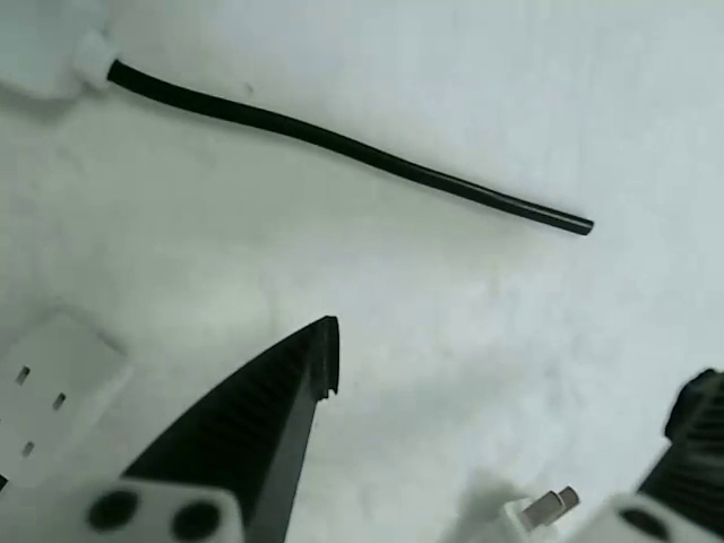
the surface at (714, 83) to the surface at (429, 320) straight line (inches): 4
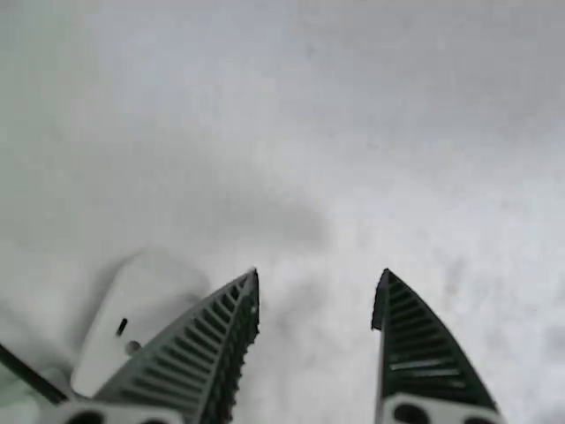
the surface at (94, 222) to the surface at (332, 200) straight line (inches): 3
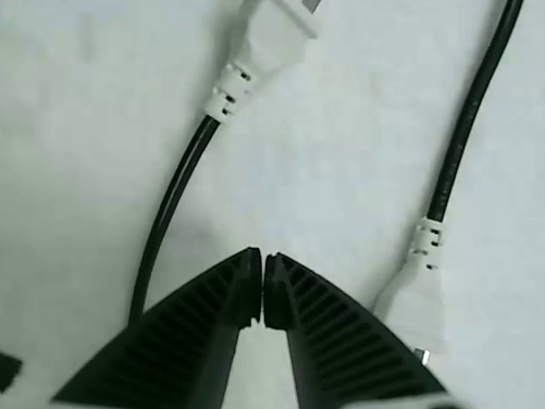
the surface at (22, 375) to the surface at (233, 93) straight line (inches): 4
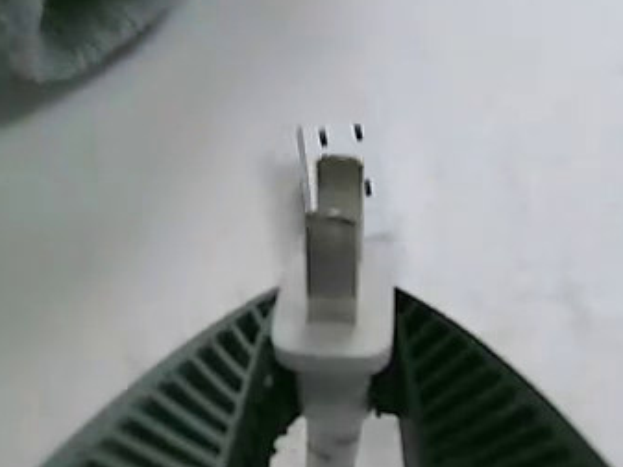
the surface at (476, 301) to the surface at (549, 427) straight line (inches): 7
